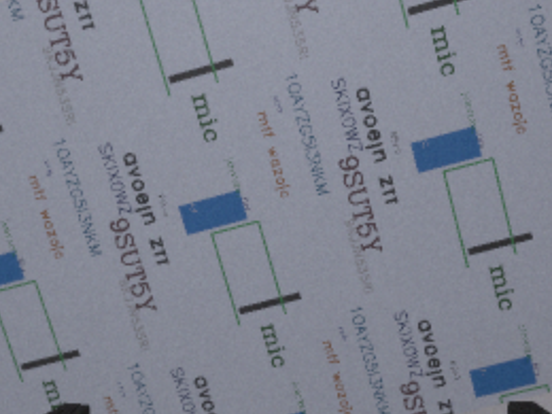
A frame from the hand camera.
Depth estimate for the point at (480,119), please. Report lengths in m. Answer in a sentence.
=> The range from the camera to the point at (480,119) is 0.231m.
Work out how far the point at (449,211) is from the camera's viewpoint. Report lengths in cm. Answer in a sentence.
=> In camera coordinates, the point at (449,211) has a depth of 23.7cm.
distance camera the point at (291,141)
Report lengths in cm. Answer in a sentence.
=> The distance between the lens and the point at (291,141) is 24.4cm.
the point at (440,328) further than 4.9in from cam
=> Yes.
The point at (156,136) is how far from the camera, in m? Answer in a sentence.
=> The z-distance from the camera to the point at (156,136) is 0.252m.
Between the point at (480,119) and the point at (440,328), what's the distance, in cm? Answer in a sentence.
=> A straight line from the point at (480,119) to the point at (440,328) would be 8.6cm long.
